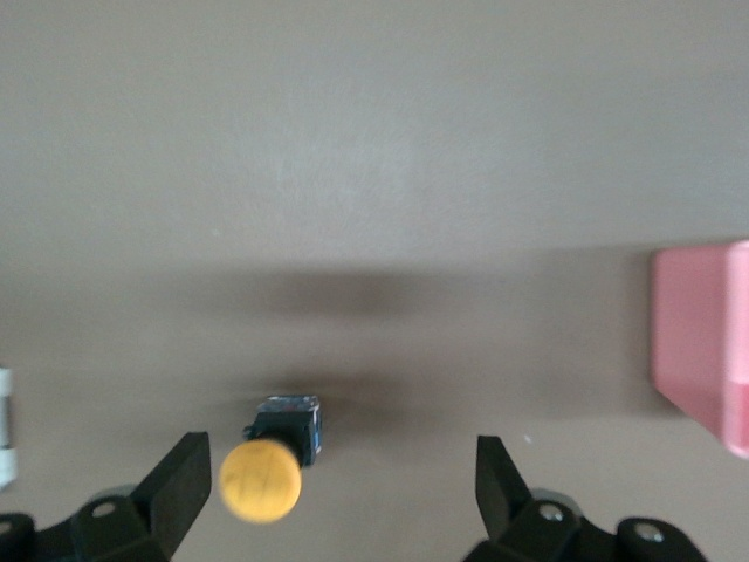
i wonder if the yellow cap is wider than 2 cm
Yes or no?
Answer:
Yes.
